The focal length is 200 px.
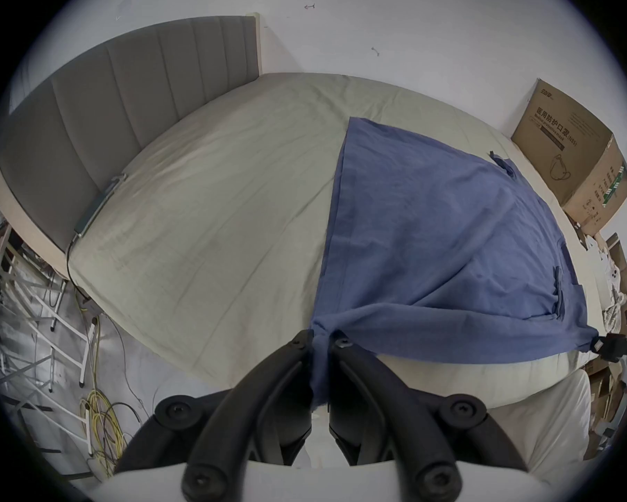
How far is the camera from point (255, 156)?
28.3 cm

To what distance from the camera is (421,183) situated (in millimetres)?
261

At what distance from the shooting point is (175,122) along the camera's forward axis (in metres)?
0.417

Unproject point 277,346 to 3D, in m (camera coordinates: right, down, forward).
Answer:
(-0.030, 0.078, 0.148)

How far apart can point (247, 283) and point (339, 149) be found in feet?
0.832

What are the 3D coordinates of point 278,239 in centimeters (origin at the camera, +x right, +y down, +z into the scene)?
(-3.6, -1.2, 20.1)

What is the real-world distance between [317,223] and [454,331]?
7.01 inches

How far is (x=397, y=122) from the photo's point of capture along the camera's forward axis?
0.391 m

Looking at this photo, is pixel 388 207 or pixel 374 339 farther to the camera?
pixel 388 207

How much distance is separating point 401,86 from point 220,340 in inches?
46.23

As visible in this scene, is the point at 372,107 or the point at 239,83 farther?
the point at 239,83

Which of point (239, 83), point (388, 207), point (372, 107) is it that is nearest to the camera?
point (388, 207)

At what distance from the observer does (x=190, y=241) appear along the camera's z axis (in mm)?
199

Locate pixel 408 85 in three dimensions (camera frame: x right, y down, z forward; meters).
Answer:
(0.467, -0.832, 0.685)

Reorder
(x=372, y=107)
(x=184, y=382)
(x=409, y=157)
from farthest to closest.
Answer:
(x=372, y=107) → (x=409, y=157) → (x=184, y=382)

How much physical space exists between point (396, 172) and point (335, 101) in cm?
34.5

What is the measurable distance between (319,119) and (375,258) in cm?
34.1

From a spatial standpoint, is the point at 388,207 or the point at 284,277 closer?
the point at 284,277

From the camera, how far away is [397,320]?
0.147m

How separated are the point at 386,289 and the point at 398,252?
4.4cm

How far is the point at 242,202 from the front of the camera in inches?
9.04

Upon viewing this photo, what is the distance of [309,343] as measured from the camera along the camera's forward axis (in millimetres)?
93

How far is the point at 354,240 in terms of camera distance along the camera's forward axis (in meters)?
0.198
